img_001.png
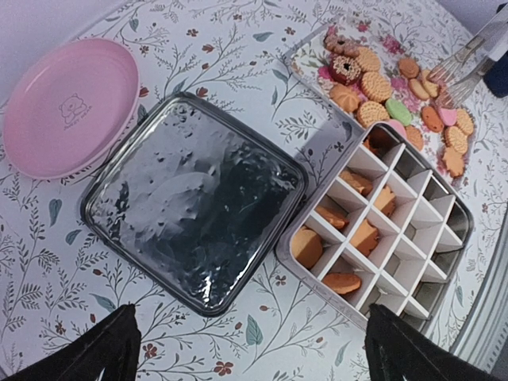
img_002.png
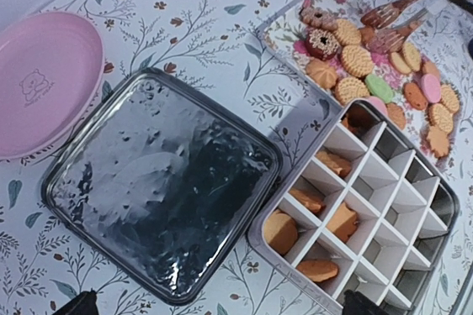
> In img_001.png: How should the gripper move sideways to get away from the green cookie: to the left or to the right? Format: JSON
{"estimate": "left"}
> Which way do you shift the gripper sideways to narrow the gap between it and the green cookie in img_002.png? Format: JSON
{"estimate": "right"}
